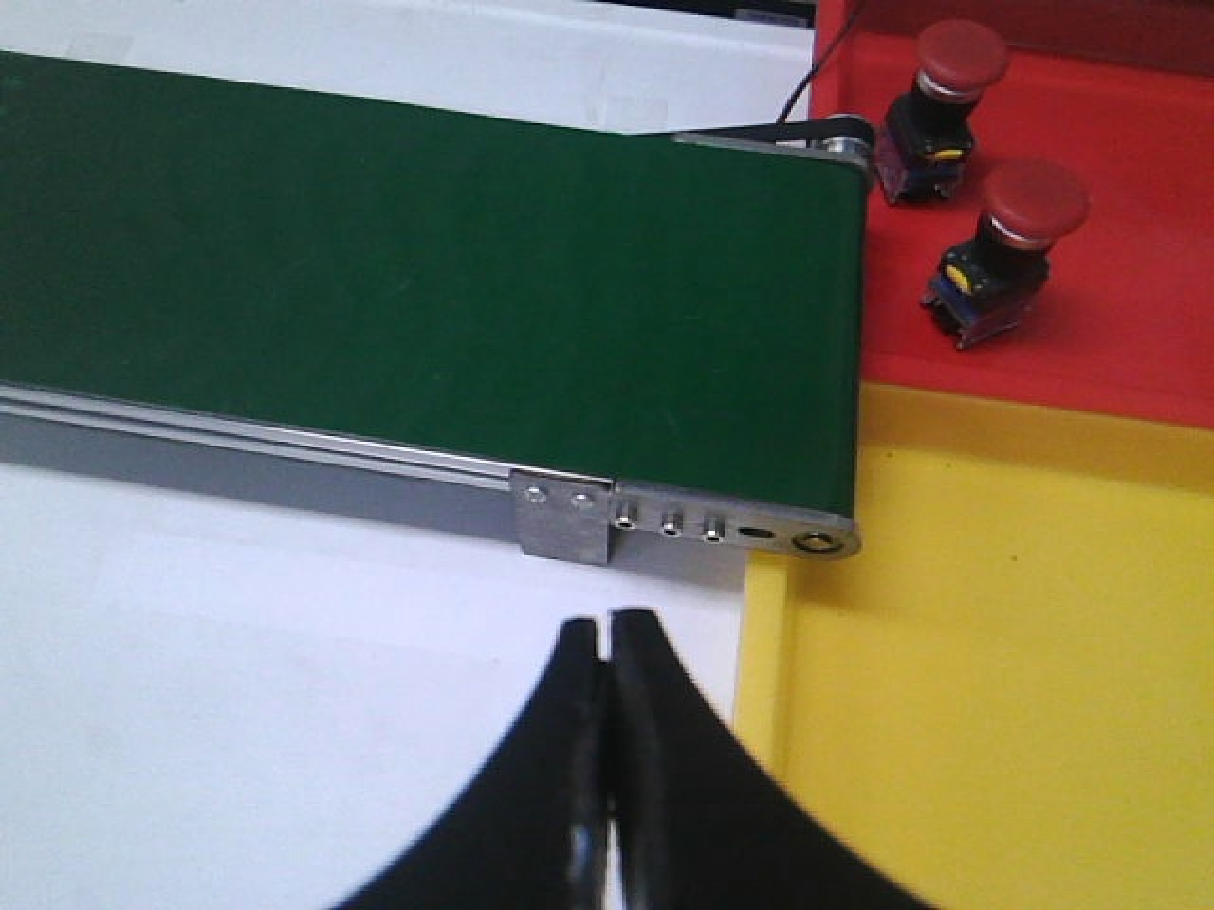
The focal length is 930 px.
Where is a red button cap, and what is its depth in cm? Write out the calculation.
Location: (962, 55)
Edge pixels: (919, 56), (1008, 56)
Size in pixels = 1008 - 919 = 89 px
Physical size ~ 3.6 cm
Depth = focal length * physical size / size in pixels = 930 * 3.6 / 89 = 37.6 cm
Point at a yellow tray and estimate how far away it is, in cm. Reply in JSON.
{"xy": [979, 692], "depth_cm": 33.6}
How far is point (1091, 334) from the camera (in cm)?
41.2
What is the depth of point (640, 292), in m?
0.335
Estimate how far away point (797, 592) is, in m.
0.354
